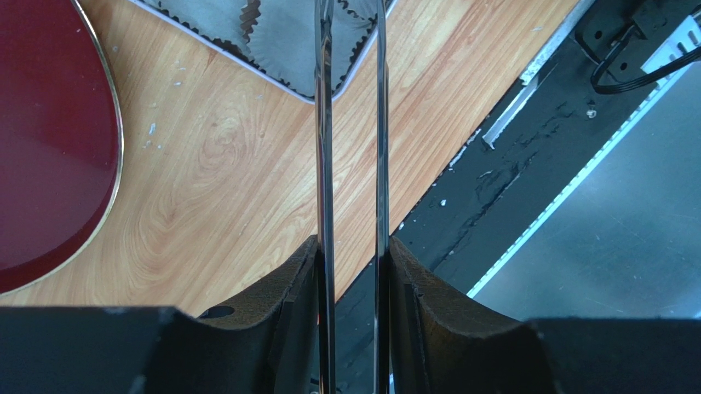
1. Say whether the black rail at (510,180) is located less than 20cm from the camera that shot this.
no
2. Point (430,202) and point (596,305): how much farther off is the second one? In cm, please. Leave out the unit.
10.4
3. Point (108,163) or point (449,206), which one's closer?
point (108,163)
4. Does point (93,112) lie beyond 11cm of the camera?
yes
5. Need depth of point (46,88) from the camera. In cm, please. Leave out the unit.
22.6
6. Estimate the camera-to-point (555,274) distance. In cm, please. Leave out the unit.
39.1
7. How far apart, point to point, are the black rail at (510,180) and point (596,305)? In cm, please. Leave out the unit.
23.1
